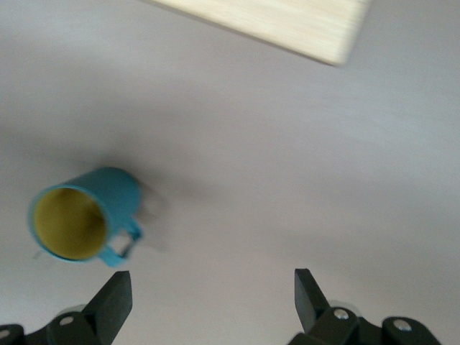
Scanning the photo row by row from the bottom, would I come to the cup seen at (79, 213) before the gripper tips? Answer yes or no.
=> No
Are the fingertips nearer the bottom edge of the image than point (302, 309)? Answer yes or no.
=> No
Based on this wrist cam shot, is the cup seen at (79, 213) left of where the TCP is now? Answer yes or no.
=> Yes
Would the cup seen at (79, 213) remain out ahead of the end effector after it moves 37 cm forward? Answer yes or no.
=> No
